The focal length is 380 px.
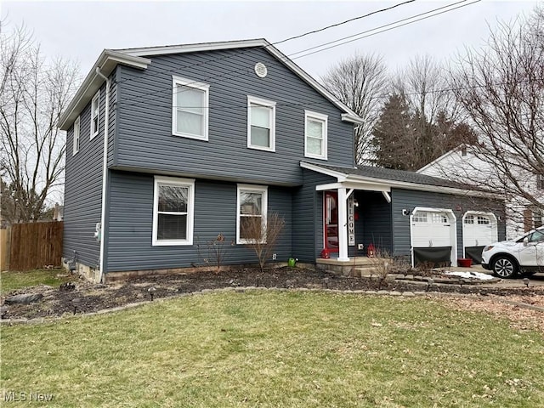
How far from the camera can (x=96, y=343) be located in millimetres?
4641

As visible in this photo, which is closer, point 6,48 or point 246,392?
point 246,392

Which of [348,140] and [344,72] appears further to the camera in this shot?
[344,72]

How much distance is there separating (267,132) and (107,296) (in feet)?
22.1

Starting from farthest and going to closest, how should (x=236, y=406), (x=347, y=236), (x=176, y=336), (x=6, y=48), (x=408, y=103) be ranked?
(x=408, y=103)
(x=6, y=48)
(x=347, y=236)
(x=176, y=336)
(x=236, y=406)

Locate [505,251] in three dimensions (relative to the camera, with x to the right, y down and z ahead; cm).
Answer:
(653, 132, 1052)

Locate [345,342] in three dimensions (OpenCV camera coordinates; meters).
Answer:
(0.91, 1.71, 4.66)

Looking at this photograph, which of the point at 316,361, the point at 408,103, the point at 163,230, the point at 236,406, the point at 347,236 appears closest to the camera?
the point at 236,406

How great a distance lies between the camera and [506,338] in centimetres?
484

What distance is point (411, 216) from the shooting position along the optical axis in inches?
493

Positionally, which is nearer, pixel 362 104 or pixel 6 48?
pixel 6 48

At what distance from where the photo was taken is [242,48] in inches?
446

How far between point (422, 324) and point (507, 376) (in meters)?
1.78

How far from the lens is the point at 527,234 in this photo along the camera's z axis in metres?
10.1

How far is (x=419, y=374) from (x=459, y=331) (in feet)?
5.85

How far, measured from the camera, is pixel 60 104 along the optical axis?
790 inches

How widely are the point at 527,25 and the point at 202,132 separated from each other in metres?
7.47

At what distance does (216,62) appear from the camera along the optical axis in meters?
10.8

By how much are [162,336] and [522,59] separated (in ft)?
22.7

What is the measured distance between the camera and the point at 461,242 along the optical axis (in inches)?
545

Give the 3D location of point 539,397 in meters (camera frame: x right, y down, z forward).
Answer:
(2.30, 1.66, 3.23)

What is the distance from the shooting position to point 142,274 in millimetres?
9406

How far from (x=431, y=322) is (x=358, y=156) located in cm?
2436
